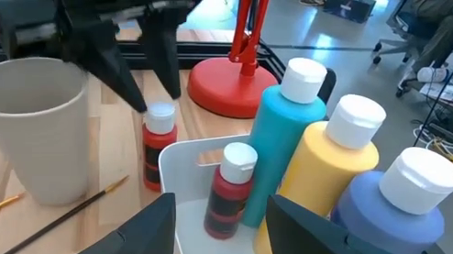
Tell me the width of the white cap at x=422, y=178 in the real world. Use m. About 0.032 m.
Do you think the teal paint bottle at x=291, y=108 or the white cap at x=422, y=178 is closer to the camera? Pretty sure it's the white cap.
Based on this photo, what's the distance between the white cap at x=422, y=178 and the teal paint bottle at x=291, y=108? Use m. Around 0.096 m, point to point.
